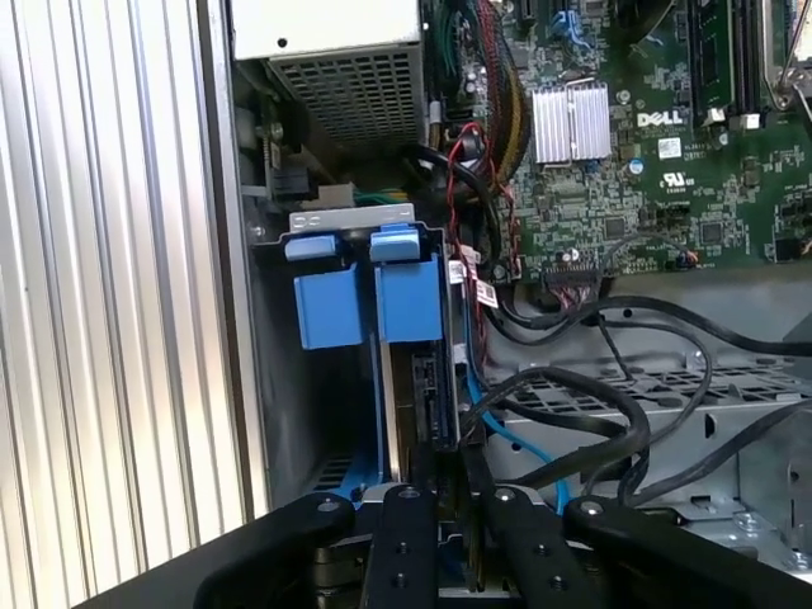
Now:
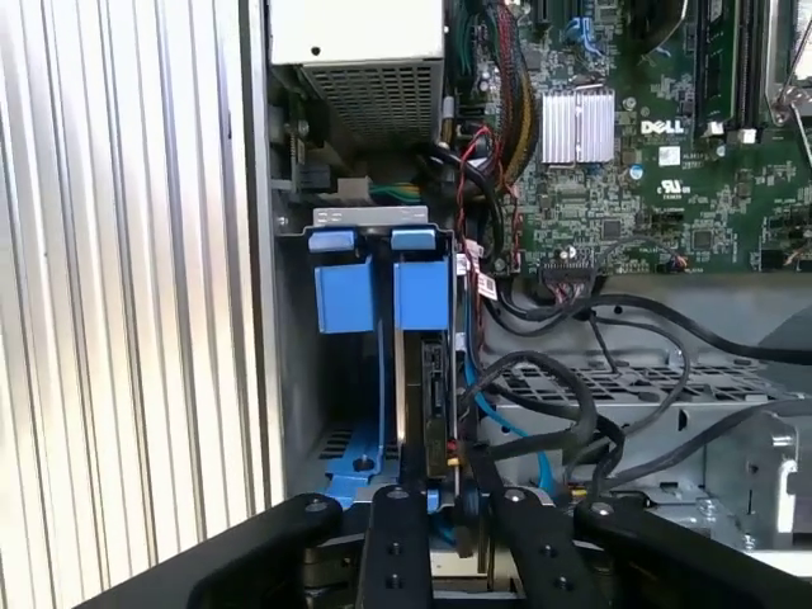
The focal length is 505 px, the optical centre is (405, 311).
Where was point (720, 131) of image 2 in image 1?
[721, 117]
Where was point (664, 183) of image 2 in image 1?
[666, 176]
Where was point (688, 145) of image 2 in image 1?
[688, 135]
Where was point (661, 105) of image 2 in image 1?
[657, 97]
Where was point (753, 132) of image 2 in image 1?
[756, 117]
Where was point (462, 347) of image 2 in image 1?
[463, 359]
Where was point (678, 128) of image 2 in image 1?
[676, 119]
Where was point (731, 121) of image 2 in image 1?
[732, 106]
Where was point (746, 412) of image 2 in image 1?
[780, 413]
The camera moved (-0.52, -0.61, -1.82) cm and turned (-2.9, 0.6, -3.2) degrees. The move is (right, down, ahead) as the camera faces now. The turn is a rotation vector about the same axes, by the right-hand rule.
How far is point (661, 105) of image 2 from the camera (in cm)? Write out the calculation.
Same point in image 1: (657, 97)
Lens distortion: small
Without the rotation = (657, 97) rotated by (2.9, -0.6, 3.2) degrees = (668, 82)
Disparity in y = 82 − 105 = -23 px
Pixels from centre = 82 − 311 = -229 px
Depth = (focal length × move down − pixels from centre × move ahead) / disparity = (505 × (-0.61) − (-229) × (-1.82)) / (-23) = (-308.05 − 416.78) / (-23) = -724.83 / (-23) = 31.5 cm
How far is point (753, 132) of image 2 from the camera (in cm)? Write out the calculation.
Same point in image 1: (756, 117)
Lens distortion: small
Without the rotation = (756, 117) rotated by (2.9, -0.6, 3.2) degrees = (766, 109)
Disparity in y = 109 − 132 = -23 px
Pixels from centre = 109 − 311 = -202 px
Depth = (focal length × move down − pixels from centre × move ahead) / disparity = (505 × (-0.61) − (-202) × (-1.82)) / (-23) = (-308.05 − 367.64) / (-23) = -675.69 / (-23) = 29.4 cm
